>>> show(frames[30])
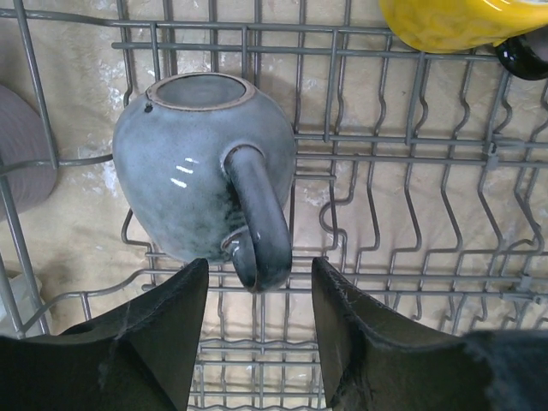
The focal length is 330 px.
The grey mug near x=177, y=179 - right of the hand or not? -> no
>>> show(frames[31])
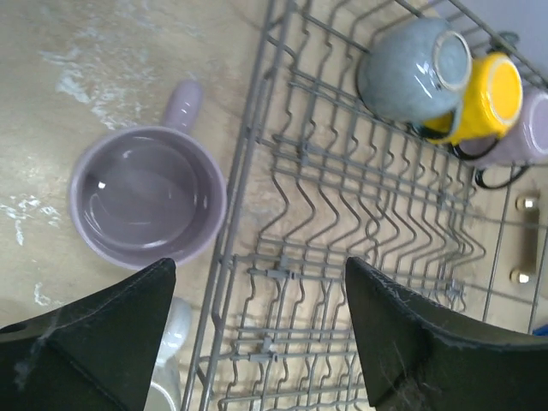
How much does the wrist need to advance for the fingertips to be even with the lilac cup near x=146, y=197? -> roughly 11.3cm
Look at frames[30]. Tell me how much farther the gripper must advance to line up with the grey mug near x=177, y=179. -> roughly 2.5cm
